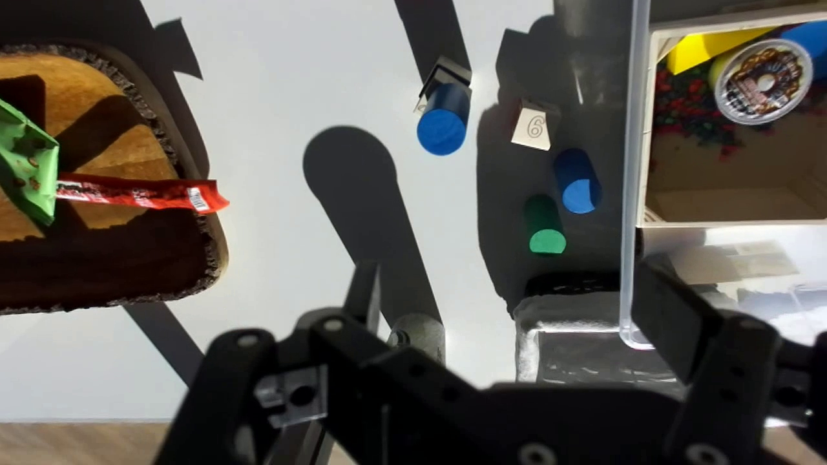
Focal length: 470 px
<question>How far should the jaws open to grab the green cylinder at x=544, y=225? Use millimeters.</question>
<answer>Maybe 27 millimetres.</answer>
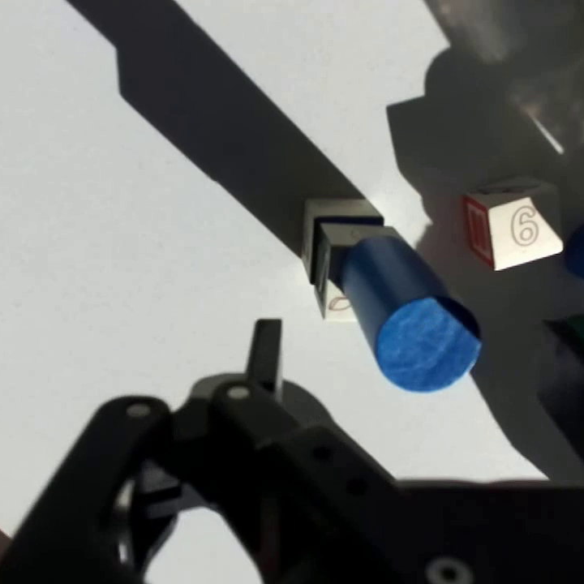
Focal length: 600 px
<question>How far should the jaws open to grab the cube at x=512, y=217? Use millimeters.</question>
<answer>Maybe 38 millimetres.</answer>
